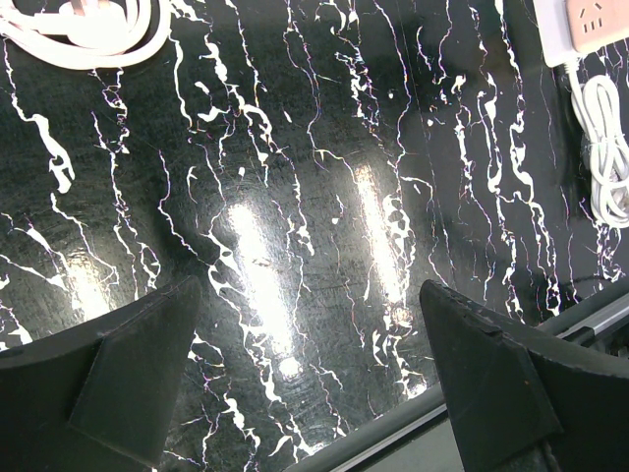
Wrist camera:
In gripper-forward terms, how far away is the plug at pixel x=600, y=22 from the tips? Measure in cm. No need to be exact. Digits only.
31

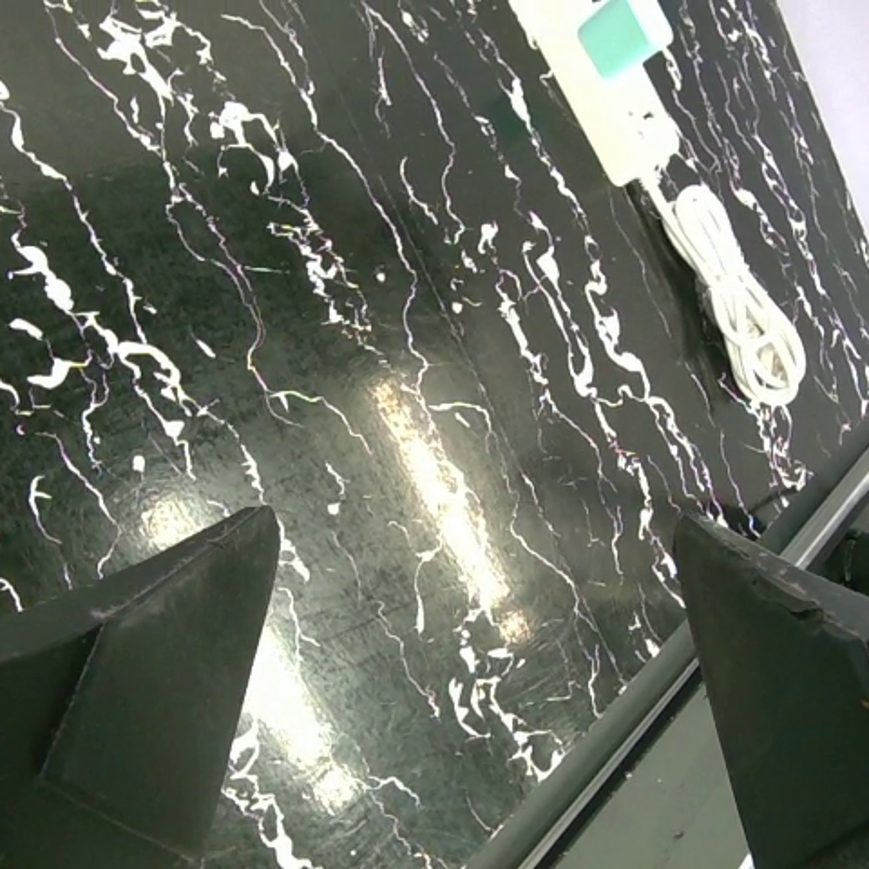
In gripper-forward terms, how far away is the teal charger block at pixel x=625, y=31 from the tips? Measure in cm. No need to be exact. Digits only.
39

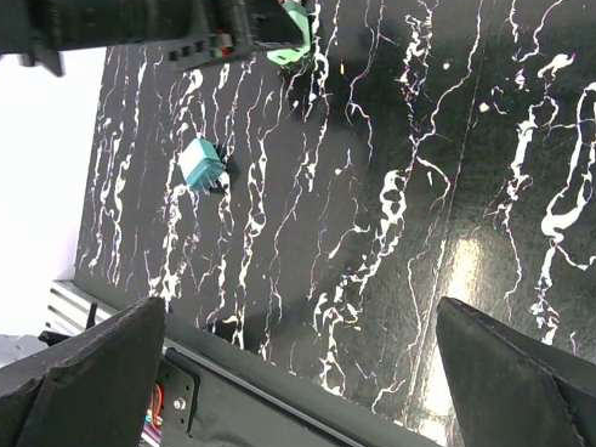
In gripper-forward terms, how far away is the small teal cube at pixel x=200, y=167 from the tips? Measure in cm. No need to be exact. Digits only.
32

